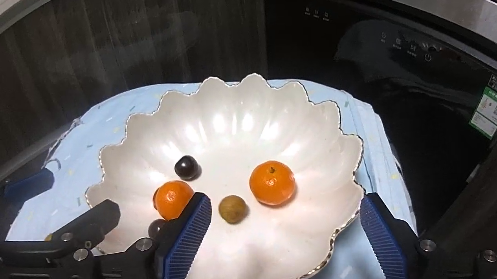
> For my lab report, what is the width of the brownish fruit?
(1) 4.9 centimetres
(2) 1.7 centimetres
(3) 2.9 centimetres
(4) 8.3 centimetres
(3) 2.9 centimetres
> Tell me the distance from the camera to the brownish fruit.
(1) 21.6 centimetres
(2) 45.9 centimetres
(1) 21.6 centimetres
> how far away is the bowl from the camera in this shot
(1) 31.9 centimetres
(2) 63.2 centimetres
(1) 31.9 centimetres
